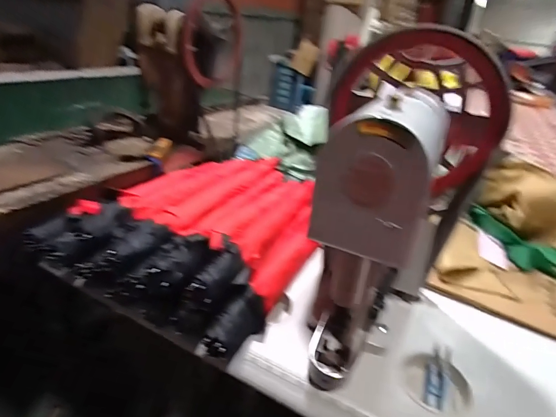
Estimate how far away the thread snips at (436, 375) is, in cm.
54.7
